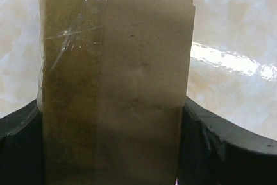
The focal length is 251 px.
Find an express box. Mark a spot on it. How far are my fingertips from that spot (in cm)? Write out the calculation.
Where the fingertips would meet: pixel (112, 93), depth ~ 14.9 cm
Express box: pixel (140, 99), depth ~ 10.4 cm
Forward = object depth - fingertip depth = 10.4 - 14.9 = -4.5 cm
Right of the fingertips ~ 1.1 cm
Down from the fingertips ~ -0.3 cm
Distance = sqrt(forward**2 + right**2 + down**2) = sqrt((-4.5)**2 + 1.1**2 + (-0.3)**2) = 4.6 cm
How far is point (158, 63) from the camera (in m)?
0.102
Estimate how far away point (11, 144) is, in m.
0.077
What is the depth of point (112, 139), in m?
0.107
